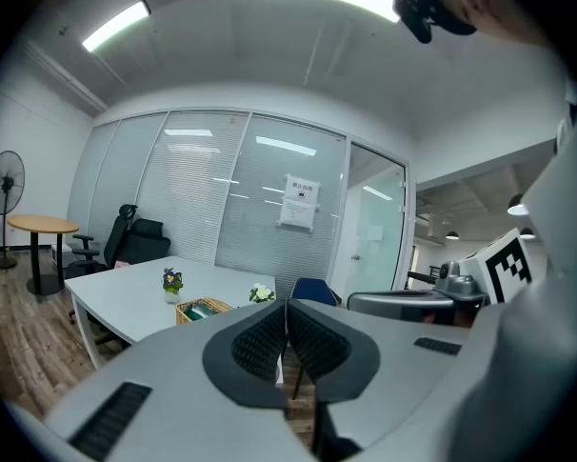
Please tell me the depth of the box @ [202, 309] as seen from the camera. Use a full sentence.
The box @ [202, 309] sits 0.442 metres from the camera.
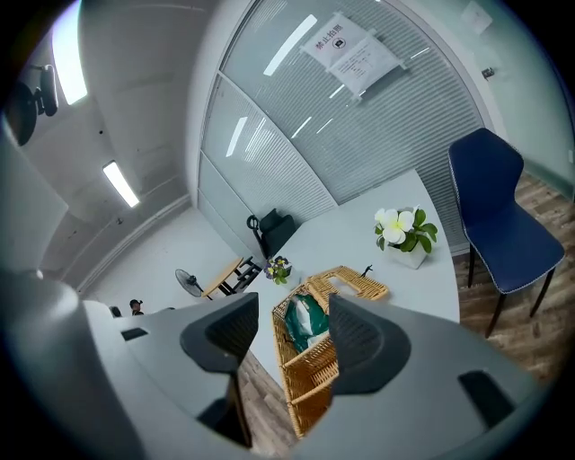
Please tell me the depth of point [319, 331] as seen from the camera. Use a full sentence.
Point [319, 331] sits 0.214 metres from the camera.
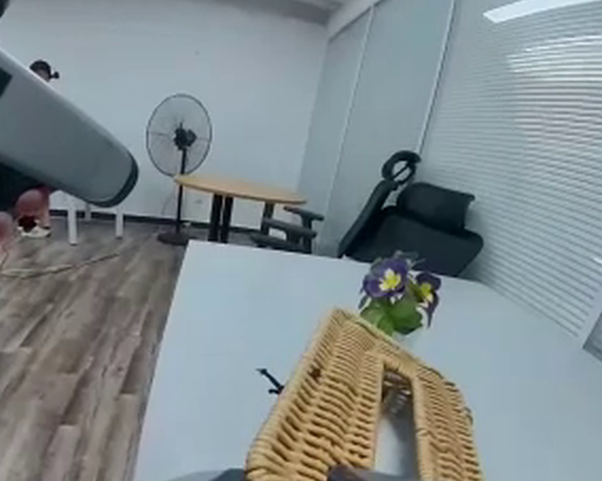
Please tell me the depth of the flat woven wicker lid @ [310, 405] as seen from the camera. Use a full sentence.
The flat woven wicker lid @ [310, 405] sits 0.129 metres from the camera.
